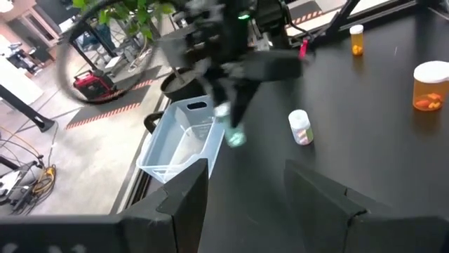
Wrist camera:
Prompt: Tell me the sideways distance I'd have to cover to line up with the small bottle near (298, 118). (in cm)
Response: 11 centimeters to the right

Prompt: How far does the hand have to reach forward to get level with the small bottle near (298, 118) in cm?
Response: around 28 centimeters

